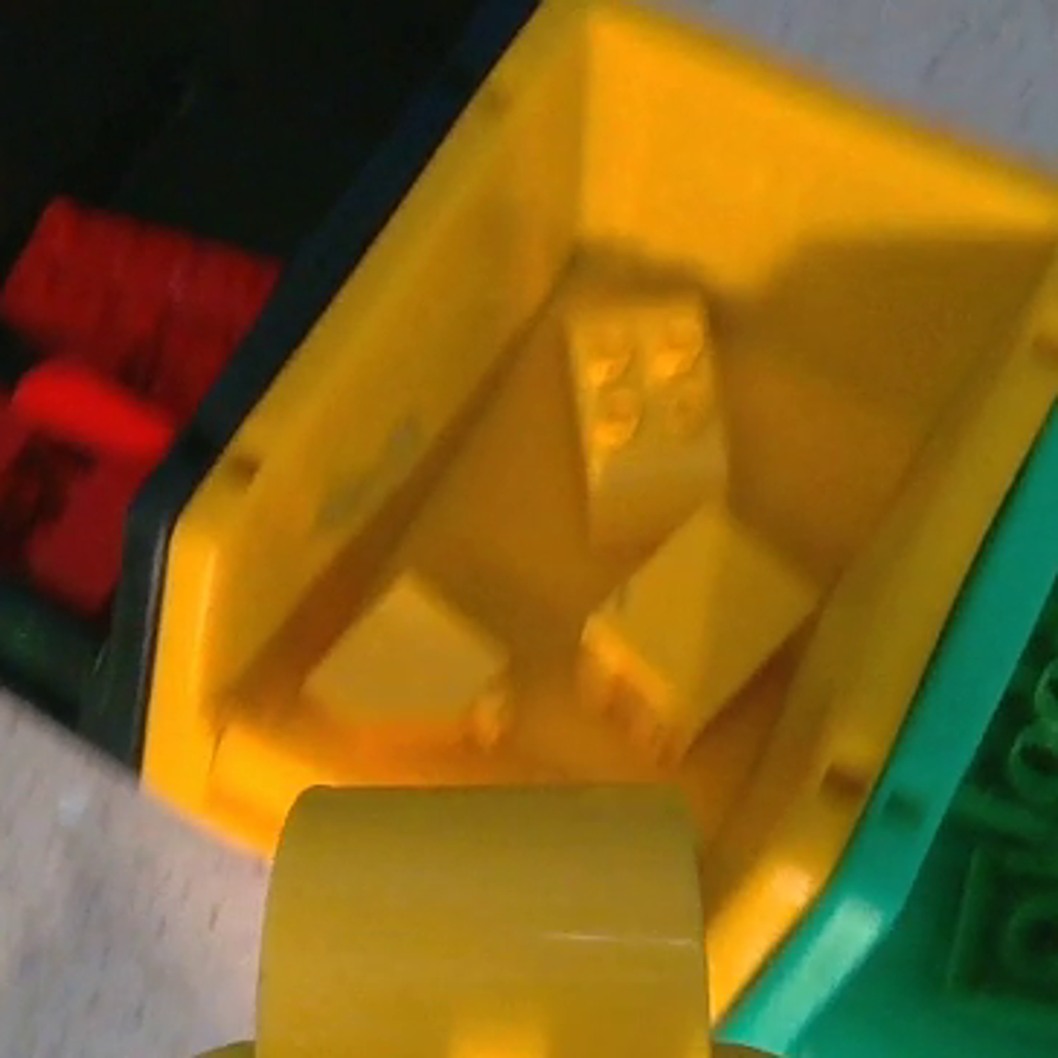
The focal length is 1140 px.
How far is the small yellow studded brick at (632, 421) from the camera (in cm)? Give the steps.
Actual span ≈ 3.1 cm
Endpoints: (580, 428), (719, 412)
Span in the image = sqrt((719 - 580)^2 + (428 - 412)^2) = 140 px
Depth = focal length * actual span / span in the image = 1140 * 3.1 / 140 = 25.2 cm
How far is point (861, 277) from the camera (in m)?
0.243
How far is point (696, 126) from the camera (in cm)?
23.0
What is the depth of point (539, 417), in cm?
28.0
